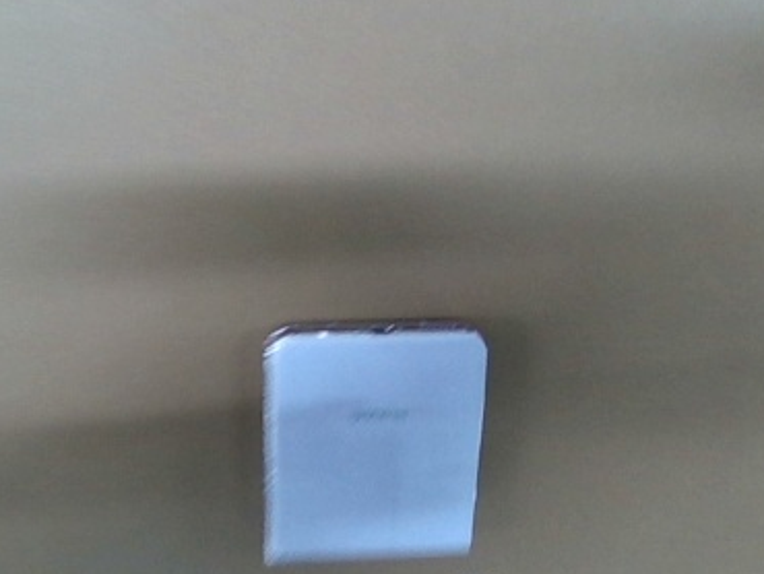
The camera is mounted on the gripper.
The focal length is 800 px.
Let's figure out how wide the phone located at (374, 407) is.

7.2 centimeters

How far into the scene is the phone located at (374, 407), counting from the camera?

26.1 centimeters

